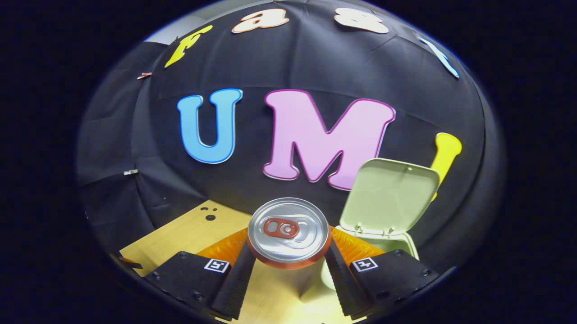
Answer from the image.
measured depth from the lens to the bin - 228 millimetres
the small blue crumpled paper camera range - no small blue crumpled paper in this image
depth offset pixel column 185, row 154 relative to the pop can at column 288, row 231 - 466 millimetres
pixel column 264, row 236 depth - 87 millimetres
